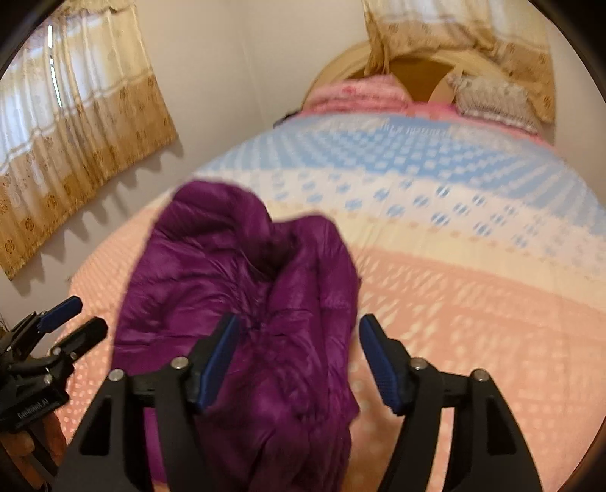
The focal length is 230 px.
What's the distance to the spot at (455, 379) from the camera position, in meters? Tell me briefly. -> The estimated depth of the spot at (455, 379) from the camera is 0.065 meters.
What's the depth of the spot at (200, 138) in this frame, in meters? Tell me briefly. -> The z-distance from the camera to the spot at (200, 138) is 1.493 meters.
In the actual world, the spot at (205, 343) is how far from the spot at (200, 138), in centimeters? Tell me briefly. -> A string stretched from the spot at (205, 343) to the spot at (200, 138) would measure 182.3 centimeters.
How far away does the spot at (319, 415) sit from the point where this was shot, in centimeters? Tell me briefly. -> The distance between the lens and the spot at (319, 415) is 11.6 centimeters.
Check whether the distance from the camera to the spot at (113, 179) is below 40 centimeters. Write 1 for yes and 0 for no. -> 0
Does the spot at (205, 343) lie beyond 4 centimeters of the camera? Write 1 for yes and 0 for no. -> 1
